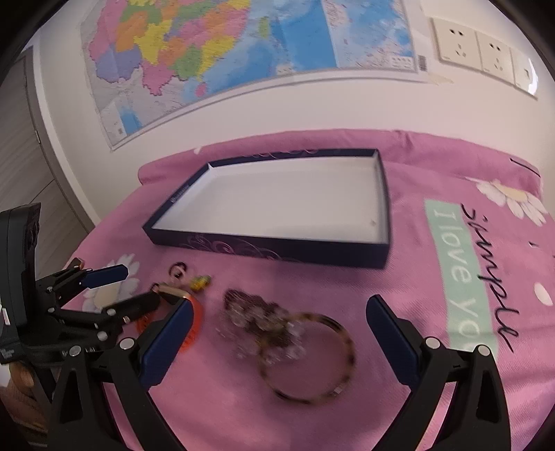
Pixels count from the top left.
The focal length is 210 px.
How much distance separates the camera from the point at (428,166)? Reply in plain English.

It's 0.280 m away.

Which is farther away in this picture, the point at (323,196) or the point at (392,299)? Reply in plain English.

The point at (323,196) is more distant.

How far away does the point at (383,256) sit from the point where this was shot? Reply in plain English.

Looks like 0.151 m.

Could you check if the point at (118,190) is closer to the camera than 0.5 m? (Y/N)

N

